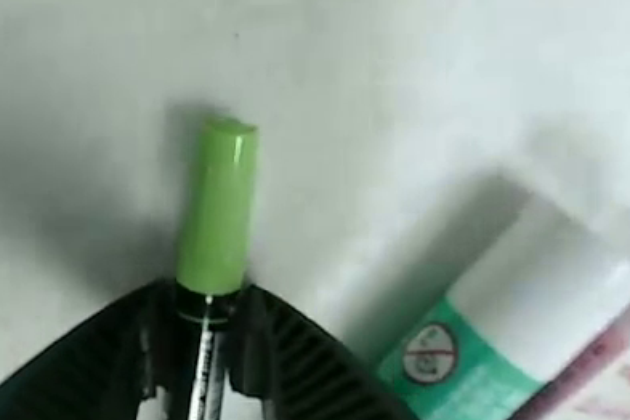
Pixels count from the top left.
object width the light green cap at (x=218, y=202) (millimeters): 11
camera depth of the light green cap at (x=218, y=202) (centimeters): 12
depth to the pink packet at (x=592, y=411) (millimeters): 129
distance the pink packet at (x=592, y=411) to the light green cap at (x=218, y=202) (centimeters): 8
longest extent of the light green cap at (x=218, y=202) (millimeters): 30
